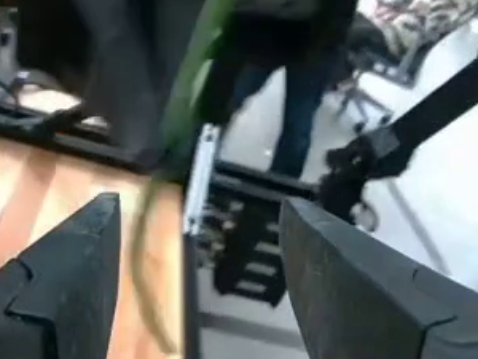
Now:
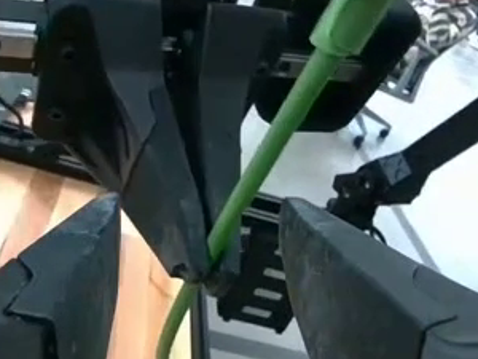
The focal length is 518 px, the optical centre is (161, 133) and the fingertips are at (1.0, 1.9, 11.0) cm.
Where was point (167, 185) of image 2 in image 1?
[128, 84]
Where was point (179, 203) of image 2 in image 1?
[137, 98]
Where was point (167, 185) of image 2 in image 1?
[128, 84]
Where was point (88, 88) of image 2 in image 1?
[58, 13]
